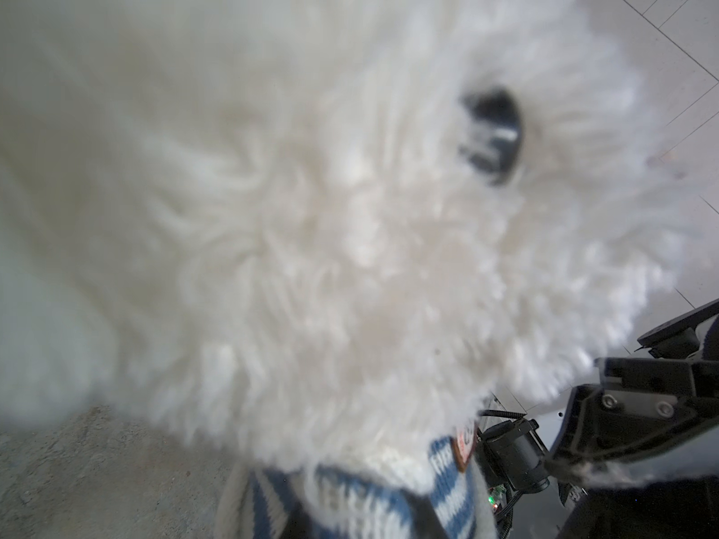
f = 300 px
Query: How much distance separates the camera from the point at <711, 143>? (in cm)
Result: About 55.6 centimeters
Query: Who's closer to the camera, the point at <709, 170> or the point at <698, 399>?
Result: The point at <698, 399>
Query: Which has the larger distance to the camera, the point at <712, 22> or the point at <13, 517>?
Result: The point at <712, 22>
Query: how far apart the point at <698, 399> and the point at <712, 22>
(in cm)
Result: About 77.3 centimeters
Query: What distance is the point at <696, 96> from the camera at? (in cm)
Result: About 56.0 centimeters
